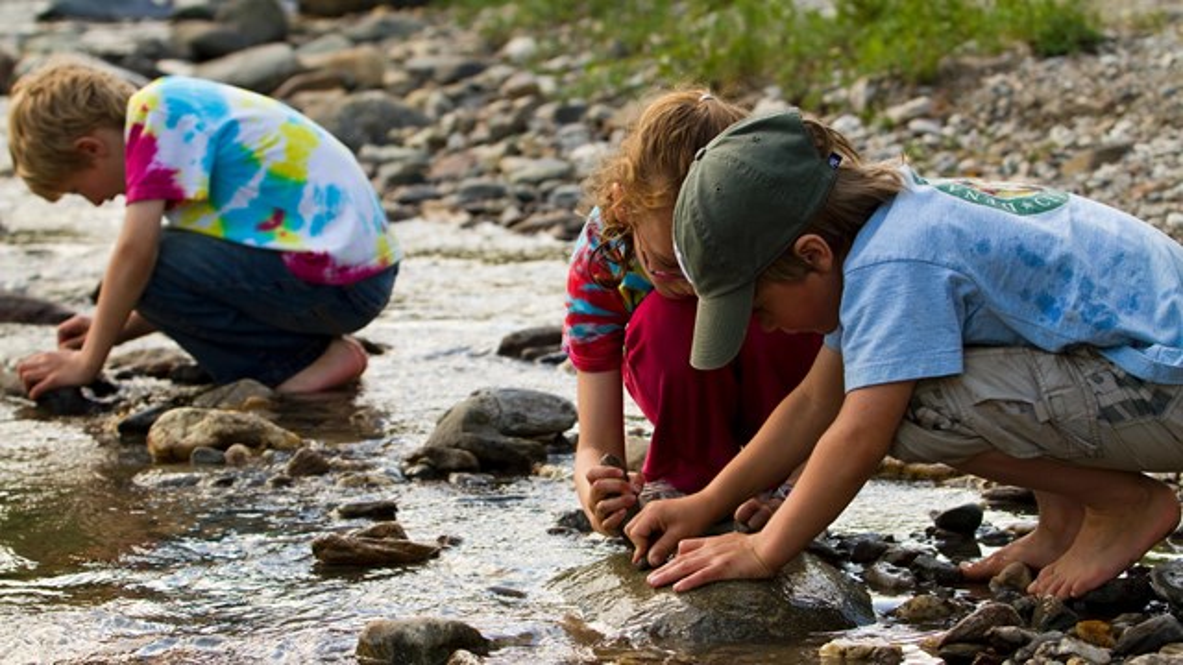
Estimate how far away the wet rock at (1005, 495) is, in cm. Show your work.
Endpoints: (982, 493), (1035, 498)
Actual size ≈ 12.3 cm
Apparent size = √((1035 - 982)² + (498 - 493)²) = 53 px
Focal length ≈ 1890 px
Depth = focal length × actual size / apparent size = 1890 × 12.3 / 53 = 438.6 cm
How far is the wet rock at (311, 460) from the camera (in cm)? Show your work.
Endpoints: (285, 469), (331, 465)
Actual size ≈ 11.7 cm
Apparent size = √((331 - 285)² + (469 - 465)²) = 46 px
Depth = focal length × actual size / apparent size = 1890 × 11.7 / 46 = 480.7 cm
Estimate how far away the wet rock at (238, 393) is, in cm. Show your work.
Endpoints: (196, 396), (274, 396)
Actual size ≈ 23.5 cm
Apparent size = 274 - 196 = 78 px
Depth = focal length × actual size / apparent size = 1890 × 23.5 / 78 = 569.4 cm
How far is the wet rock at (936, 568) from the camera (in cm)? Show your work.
Endpoints: (912, 561), (962, 581)
Actual size ≈ 10.8 cm
Apparent size = √((962 - 912)² + (581 - 561)²) = 54 px
Depth = focal length × actual size / apparent size = 1890 × 10.8 / 54 = 378.0 cm
